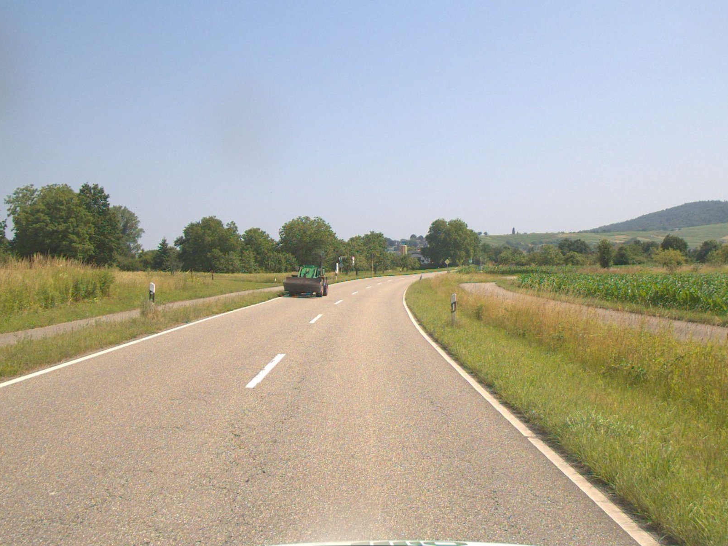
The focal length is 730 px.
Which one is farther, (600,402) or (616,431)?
(600,402)

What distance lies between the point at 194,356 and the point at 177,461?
7.28 meters

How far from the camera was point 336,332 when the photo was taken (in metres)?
19.0

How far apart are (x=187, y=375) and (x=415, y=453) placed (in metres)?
5.14

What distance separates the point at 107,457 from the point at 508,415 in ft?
14.1

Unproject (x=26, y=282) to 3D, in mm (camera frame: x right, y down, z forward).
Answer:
(-11168, 297, 24400)

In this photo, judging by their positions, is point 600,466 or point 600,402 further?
point 600,402

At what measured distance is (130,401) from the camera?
8.56 m

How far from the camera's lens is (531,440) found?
699cm

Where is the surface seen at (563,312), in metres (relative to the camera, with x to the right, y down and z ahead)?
(3.90, 0.74, 14.37)

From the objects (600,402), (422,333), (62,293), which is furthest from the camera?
(62,293)

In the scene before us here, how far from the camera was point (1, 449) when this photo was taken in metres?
6.16

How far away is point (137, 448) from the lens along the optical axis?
6.38 meters

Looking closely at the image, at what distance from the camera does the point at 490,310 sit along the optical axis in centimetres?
2180

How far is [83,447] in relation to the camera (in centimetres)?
623

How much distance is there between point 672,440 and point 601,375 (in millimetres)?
4498

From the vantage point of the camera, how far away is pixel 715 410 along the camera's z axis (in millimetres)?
7439

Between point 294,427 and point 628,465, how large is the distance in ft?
10.9

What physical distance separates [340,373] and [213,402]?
3.03 m

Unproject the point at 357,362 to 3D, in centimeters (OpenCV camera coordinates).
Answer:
(-11, 149, 1280)

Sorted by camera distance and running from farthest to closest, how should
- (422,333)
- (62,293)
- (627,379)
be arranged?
(62,293) → (422,333) → (627,379)

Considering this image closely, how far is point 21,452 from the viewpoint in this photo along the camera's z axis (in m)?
6.07

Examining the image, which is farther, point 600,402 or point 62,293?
point 62,293
